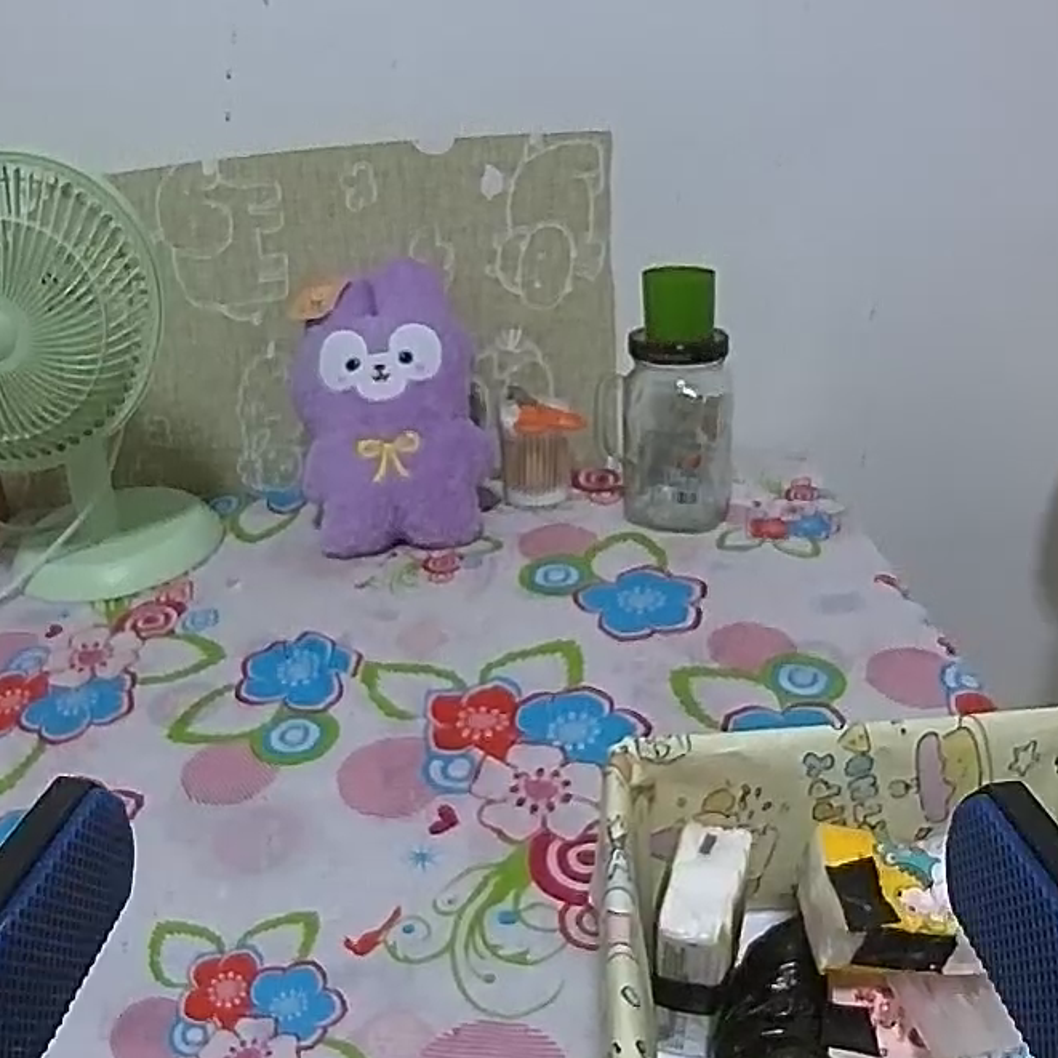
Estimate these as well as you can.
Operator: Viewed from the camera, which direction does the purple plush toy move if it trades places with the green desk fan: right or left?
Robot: left
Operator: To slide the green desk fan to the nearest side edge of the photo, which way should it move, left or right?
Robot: left
